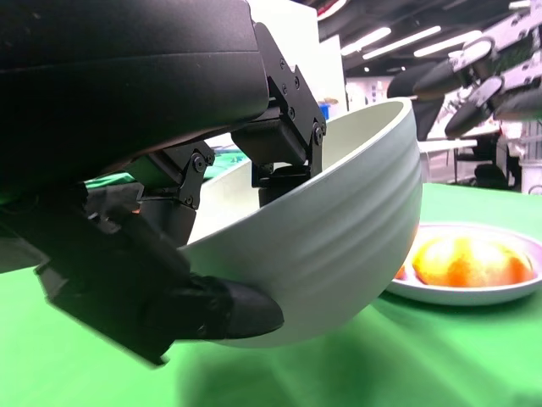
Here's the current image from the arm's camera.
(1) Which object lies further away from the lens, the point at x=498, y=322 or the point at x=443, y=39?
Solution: The point at x=443, y=39.
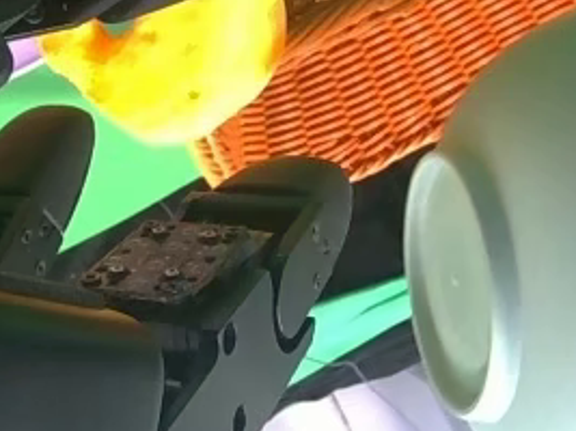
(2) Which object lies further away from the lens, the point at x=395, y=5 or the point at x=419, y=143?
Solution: The point at x=419, y=143.
